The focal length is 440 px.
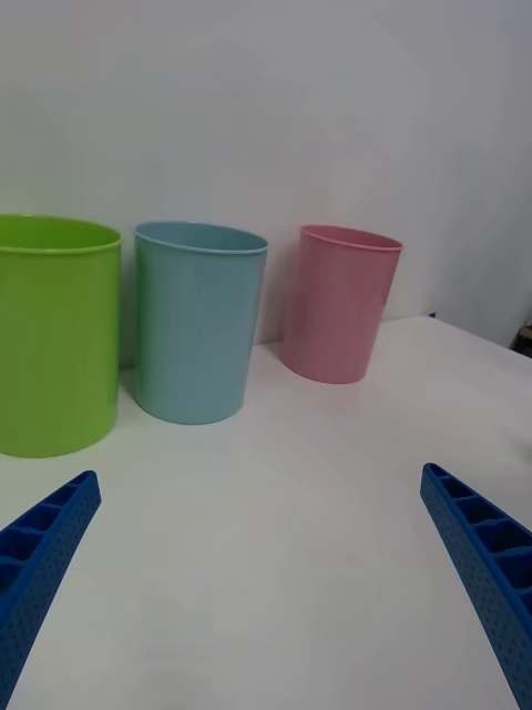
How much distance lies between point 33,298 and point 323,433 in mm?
354

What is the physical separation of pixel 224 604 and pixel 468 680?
0.585ft

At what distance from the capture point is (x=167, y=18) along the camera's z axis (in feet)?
1.520

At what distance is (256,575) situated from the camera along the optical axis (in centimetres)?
34.8

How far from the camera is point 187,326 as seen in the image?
18.34 inches

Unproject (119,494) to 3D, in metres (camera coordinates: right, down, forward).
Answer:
(-0.136, 0.128, 0.408)

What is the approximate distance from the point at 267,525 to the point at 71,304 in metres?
0.266

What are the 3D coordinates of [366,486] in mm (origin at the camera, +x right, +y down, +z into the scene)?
(108, 137, 461)

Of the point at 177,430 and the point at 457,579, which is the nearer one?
the point at 457,579

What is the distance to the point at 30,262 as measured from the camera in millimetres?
356

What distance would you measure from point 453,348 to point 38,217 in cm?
75.2

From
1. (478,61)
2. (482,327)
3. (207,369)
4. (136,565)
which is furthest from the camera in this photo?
(482,327)

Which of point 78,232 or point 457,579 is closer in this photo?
point 457,579

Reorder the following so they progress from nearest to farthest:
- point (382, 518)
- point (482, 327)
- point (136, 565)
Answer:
point (136, 565)
point (382, 518)
point (482, 327)

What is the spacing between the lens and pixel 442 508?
13.2 cm

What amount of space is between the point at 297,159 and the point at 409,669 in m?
0.617

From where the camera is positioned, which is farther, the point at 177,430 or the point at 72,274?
the point at 177,430

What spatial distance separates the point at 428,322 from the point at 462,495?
928 mm

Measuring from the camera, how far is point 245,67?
536 millimetres

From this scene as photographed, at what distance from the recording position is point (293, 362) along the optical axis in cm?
68.9

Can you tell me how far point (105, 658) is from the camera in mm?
280

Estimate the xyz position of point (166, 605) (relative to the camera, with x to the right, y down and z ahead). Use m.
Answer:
(-0.071, 0.181, 0.317)

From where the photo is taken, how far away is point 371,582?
356 mm
